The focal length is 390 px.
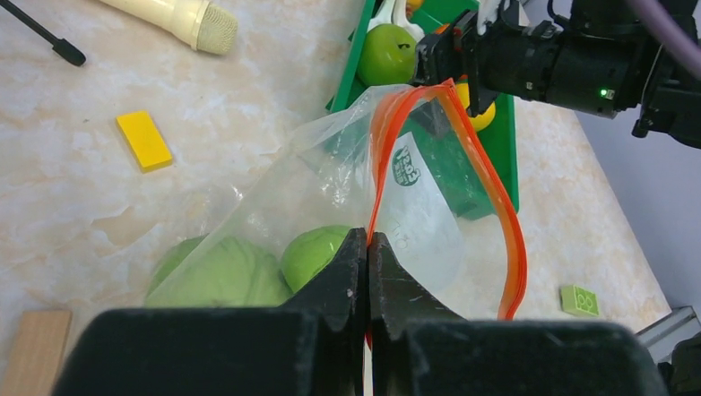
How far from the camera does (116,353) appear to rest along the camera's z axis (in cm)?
3.3

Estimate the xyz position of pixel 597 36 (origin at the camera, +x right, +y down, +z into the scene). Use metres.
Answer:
(0.168, -0.110, 0.252)

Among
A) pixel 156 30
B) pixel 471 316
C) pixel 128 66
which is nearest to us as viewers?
pixel 128 66

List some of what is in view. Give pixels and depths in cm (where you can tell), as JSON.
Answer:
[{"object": "pale green toy cabbage", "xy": [218, 277]}, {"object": "small green toy apple", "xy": [316, 254], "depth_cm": 18.2}, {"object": "thin orange-red zipper strip", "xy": [512, 236]}]

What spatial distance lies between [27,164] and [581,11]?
409 millimetres

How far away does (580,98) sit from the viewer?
0.912 feet

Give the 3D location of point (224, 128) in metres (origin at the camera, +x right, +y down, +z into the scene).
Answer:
(-0.122, -0.067, 0.379)

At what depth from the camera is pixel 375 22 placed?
1.691 ft

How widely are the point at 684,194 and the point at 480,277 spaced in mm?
483

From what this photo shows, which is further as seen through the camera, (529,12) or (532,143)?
(529,12)

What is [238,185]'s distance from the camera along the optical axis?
36.3cm

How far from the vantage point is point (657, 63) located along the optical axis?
241 mm

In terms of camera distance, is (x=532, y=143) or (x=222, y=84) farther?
(x=532, y=143)

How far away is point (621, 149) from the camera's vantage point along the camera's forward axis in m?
0.728

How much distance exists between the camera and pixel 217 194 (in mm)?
350

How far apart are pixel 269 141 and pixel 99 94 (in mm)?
149

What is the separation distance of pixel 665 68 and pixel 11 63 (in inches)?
18.90

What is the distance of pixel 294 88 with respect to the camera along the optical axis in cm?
43.9
